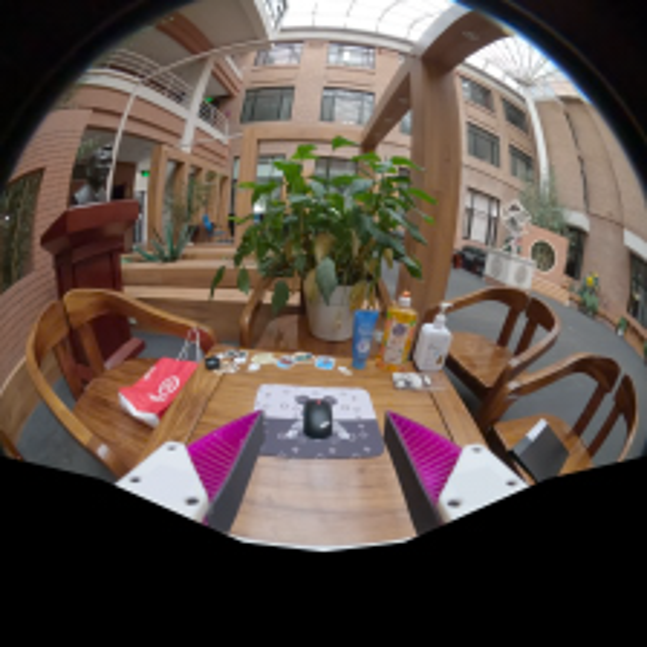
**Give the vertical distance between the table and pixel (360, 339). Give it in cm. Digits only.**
8.4

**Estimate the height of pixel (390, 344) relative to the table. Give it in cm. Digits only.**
8.0

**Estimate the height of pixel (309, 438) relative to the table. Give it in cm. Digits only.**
0.0

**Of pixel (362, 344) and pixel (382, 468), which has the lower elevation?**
pixel (382, 468)

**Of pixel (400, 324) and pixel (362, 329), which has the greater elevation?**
pixel (400, 324)

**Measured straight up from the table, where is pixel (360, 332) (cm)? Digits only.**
10.5

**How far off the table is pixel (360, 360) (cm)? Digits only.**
2.5

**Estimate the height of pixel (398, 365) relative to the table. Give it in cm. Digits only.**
2.5

